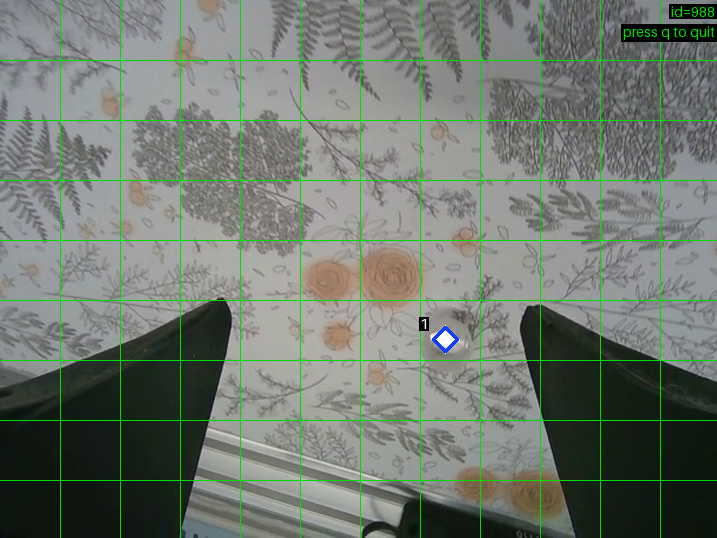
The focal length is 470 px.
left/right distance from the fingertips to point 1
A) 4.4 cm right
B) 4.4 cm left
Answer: A
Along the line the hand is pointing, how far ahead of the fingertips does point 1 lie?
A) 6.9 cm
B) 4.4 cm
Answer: A
